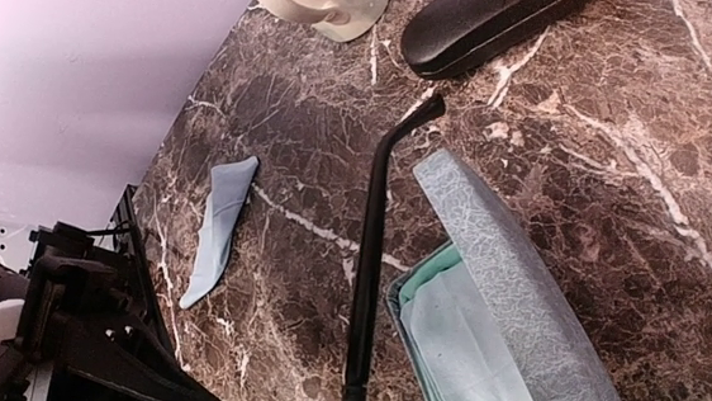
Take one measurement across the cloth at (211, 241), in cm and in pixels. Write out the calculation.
True size ≈ 14.8 cm
Edges: (191, 306), (236, 162)
Size in pixels = √((236 − 191)² + (306 − 162)²) = 151 px
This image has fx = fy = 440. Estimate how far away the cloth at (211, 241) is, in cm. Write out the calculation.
Distance from the camera = focal length × true size / size in pixels = 440 × 14.8 / 151 = 43.1 cm
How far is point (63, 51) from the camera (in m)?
0.532
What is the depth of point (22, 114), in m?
0.563
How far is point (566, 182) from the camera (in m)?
0.199
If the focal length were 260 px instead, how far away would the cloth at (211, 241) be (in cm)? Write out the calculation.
Distance from the camera = focal length × true size / size in pixels = 260 × 14.8 / 151 = 25.5 cm
